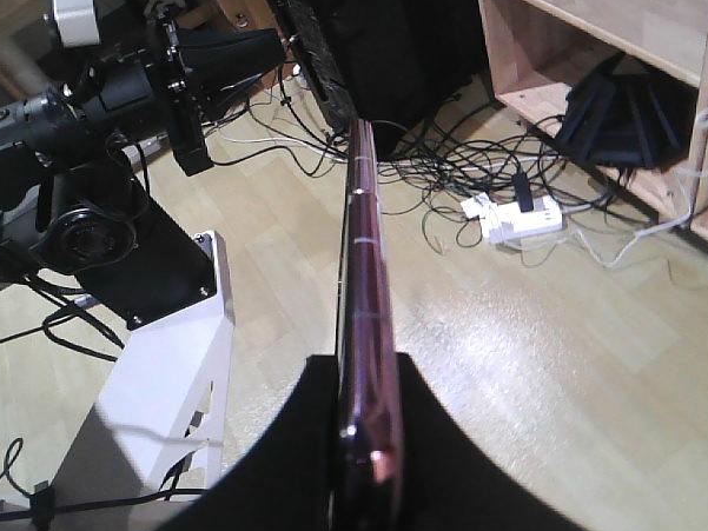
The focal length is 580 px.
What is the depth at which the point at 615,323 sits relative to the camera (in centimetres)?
120.4

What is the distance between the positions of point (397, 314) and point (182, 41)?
104.9 cm

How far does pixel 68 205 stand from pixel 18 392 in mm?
1456

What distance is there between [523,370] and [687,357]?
30.3 centimetres

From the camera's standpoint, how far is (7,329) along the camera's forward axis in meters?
1.774

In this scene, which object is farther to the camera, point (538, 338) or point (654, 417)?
point (538, 338)

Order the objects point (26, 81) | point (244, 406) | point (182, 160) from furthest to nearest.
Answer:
point (26, 81) > point (244, 406) > point (182, 160)

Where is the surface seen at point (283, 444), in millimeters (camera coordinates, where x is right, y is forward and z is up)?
(-10, 81, -25)

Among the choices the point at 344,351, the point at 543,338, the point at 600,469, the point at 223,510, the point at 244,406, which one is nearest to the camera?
the point at 223,510

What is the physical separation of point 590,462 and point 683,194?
56.6 centimetres

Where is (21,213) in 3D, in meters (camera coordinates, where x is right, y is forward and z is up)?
(-0.239, 0.422, 0.037)

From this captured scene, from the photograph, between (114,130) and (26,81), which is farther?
(26,81)

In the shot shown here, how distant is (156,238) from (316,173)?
4.330 ft

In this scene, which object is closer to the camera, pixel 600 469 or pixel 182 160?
pixel 182 160

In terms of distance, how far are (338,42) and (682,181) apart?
31.69 inches

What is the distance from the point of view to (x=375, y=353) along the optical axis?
3.54 inches

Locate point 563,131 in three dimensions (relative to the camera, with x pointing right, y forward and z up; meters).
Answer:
(0.476, 1.315, 0.306)

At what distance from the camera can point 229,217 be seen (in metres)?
1.760

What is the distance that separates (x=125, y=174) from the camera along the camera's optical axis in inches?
17.16

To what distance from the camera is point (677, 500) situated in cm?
99.6

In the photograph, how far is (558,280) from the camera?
1298 millimetres

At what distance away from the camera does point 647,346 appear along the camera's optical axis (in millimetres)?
1158

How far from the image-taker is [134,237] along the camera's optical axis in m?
0.426
